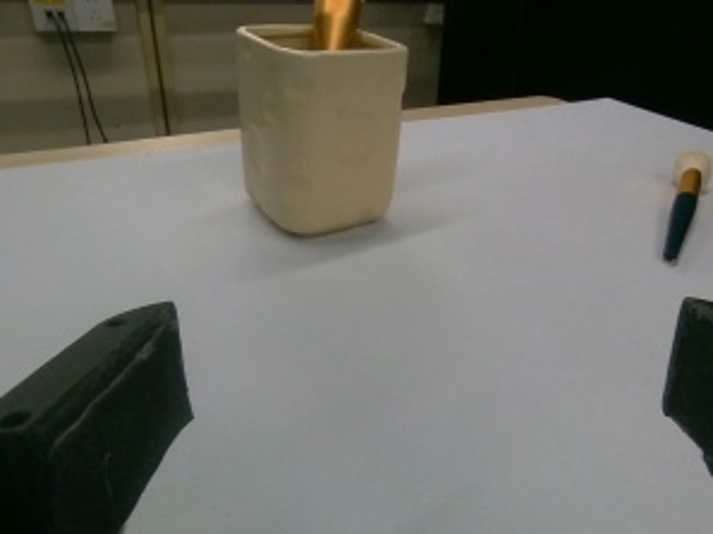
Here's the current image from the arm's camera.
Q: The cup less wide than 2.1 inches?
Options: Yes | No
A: No
